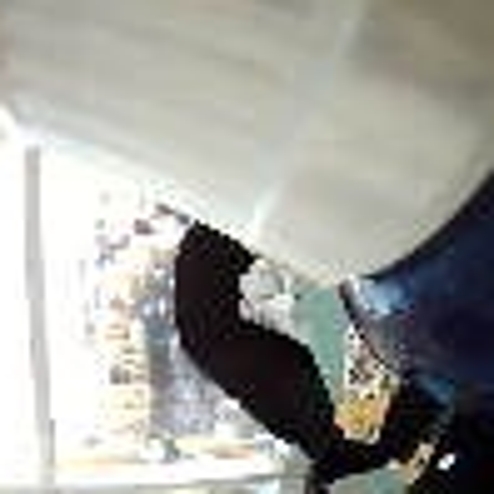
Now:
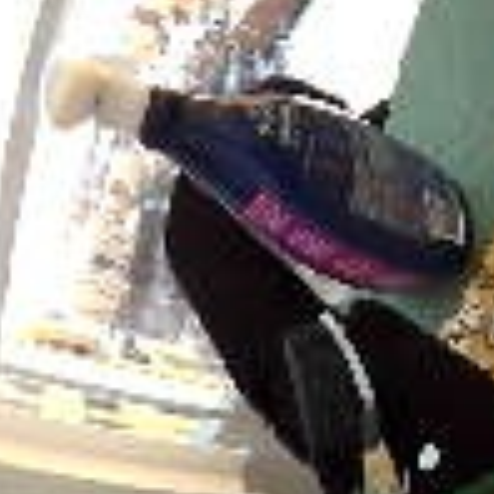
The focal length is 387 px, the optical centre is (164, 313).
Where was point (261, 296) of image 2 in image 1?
[257, 360]
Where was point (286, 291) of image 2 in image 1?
[274, 351]
